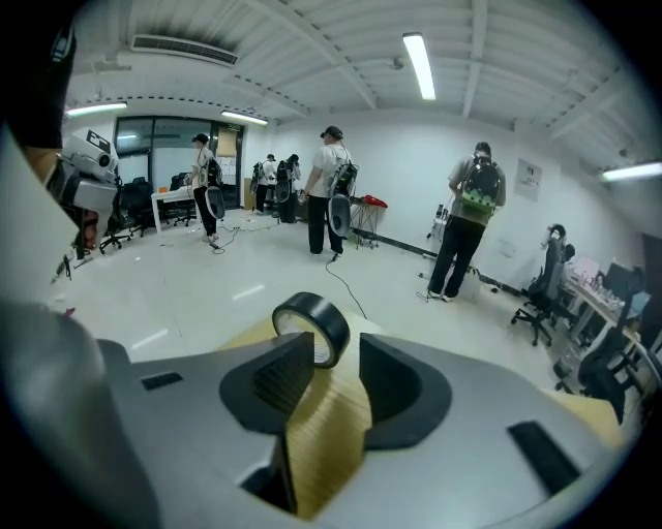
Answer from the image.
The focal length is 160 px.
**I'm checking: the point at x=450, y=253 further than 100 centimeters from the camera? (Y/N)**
Y

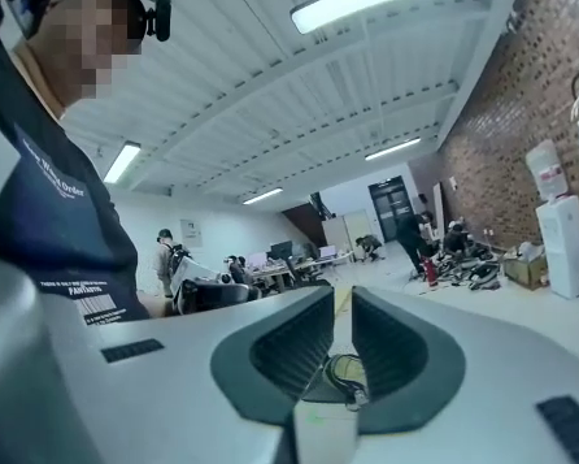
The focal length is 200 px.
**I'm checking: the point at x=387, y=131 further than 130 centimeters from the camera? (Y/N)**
Y

